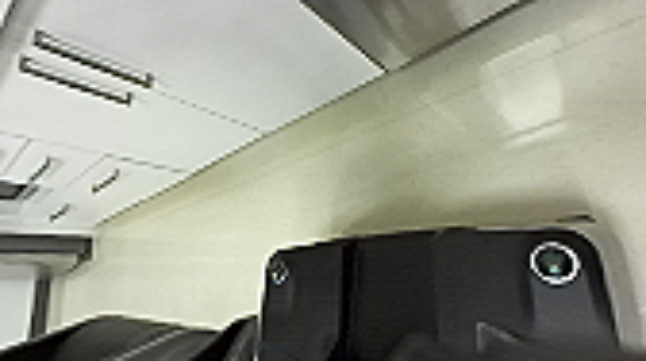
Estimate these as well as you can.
farther one between pixel column 174, row 128 and pixel column 355, row 282: pixel column 174, row 128
range pixel column 355, row 282 to pixel column 540, row 263 (inches): 13.6
distance from camera to pixel column 190, row 120 (inches): 42.4
closer to viewer pixel column 521, row 36 vs pixel column 540, row 263: pixel column 540, row 263
pixel column 444, row 97 depth estimate (inches): 36.4
pixel column 436, row 132 to pixel column 174, row 128 dist (inches): 31.3
